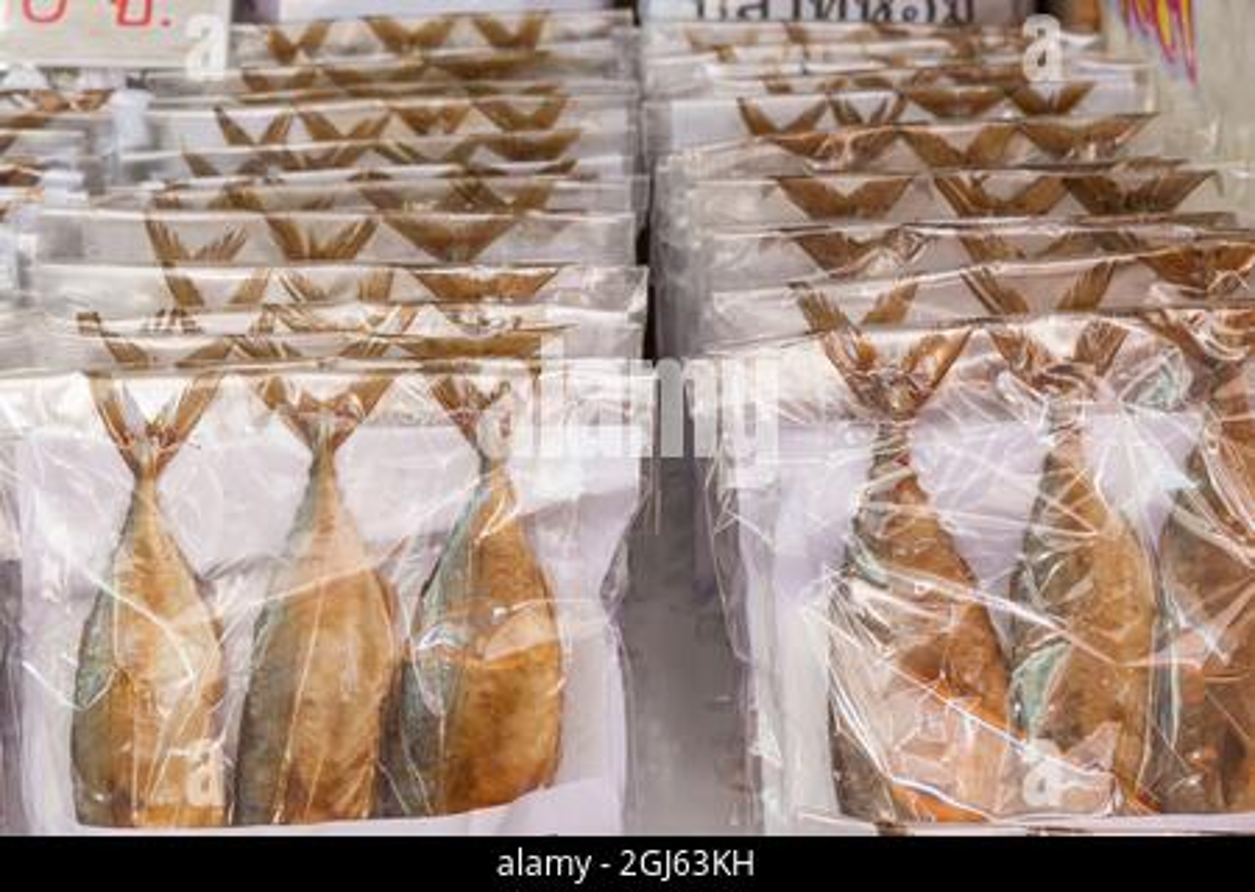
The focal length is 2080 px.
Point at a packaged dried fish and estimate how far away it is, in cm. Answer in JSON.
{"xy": [336, 581], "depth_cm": 78.3}
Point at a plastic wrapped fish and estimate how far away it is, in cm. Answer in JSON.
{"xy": [478, 659], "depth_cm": 77.4}
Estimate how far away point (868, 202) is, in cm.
94.6
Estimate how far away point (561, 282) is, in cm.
89.2
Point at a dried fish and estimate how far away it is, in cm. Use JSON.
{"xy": [907, 623], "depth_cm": 76.9}
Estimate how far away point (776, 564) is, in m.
0.79
